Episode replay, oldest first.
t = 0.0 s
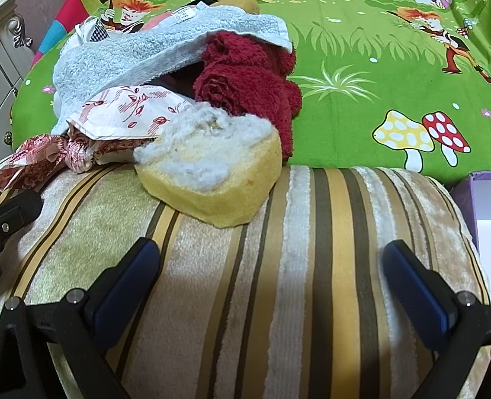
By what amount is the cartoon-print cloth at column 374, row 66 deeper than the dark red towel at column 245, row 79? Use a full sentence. The front-to-back separation from the dark red towel at column 245, row 79 back to the cartoon-print cloth at column 374, row 66 is 12.1 cm.
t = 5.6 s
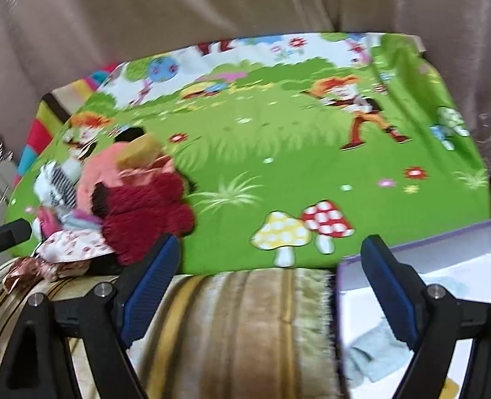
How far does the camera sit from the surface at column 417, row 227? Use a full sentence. The range from the camera to the surface at column 417, row 227 is 26.4 cm.
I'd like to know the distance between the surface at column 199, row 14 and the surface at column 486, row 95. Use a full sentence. In the real scene, the surface at column 199, row 14 and the surface at column 486, row 95 are separated by 90.4 cm, point to point.
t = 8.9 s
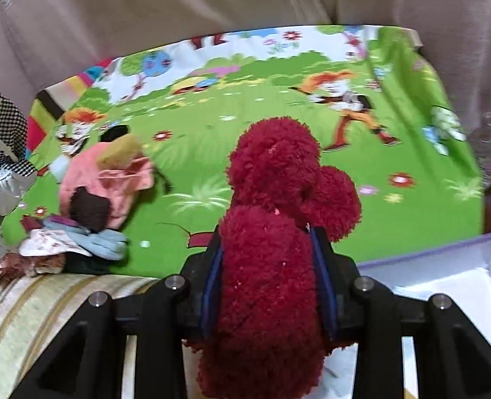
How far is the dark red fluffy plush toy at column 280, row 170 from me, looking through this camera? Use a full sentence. The dark red fluffy plush toy at column 280, row 170 appears at a camera distance of 11.4 cm.
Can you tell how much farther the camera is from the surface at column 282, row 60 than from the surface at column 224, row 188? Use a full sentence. Subtracting the depth of the surface at column 224, row 188 from that of the surface at column 282, row 60 gives 22.9 cm.
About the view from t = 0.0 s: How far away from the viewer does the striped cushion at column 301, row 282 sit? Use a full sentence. The distance from the camera to the striped cushion at column 301, row 282 comes out to 10.1 cm.
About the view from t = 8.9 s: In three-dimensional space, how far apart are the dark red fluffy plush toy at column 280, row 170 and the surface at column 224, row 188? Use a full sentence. distance from the dark red fluffy plush toy at column 280, row 170 to the surface at column 224, row 188 is roughly 24.4 cm
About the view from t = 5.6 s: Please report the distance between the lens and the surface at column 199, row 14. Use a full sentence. The depth of the surface at column 199, row 14 is 56.9 cm.
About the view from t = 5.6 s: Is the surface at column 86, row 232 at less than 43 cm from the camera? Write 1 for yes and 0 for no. 1
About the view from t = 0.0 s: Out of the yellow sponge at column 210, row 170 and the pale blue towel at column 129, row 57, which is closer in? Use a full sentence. Of the yellow sponge at column 210, row 170 and the pale blue towel at column 129, row 57, the lower depth value goes to the yellow sponge.
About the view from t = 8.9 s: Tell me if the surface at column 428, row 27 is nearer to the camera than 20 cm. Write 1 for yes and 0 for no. 0
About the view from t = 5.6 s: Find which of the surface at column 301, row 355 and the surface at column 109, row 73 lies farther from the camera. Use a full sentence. Comparing the surface at column 109, row 73 and the surface at column 301, row 355, the more distant object is the surface at column 109, row 73.
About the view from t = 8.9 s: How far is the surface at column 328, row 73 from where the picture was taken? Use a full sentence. The surface at column 328, row 73 has a depth from the camera of 50.1 cm.
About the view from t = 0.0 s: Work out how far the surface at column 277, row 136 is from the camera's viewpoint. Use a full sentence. The camera depth at the surface at column 277, row 136 is 12.4 cm.
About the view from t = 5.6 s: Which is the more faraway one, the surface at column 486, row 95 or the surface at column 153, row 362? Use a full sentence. Between the surface at column 153, row 362 and the surface at column 486, row 95, the one that lies farther from the camera is the surface at column 486, row 95.
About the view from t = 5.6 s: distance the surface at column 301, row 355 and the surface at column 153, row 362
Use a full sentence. The estimated distance from the surface at column 153, row 362 to the surface at column 301, row 355 is 10.6 cm.
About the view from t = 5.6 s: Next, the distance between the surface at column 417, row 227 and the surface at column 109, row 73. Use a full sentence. The distance of the surface at column 417, row 227 from the surface at column 109, row 73 is about 85.7 cm.
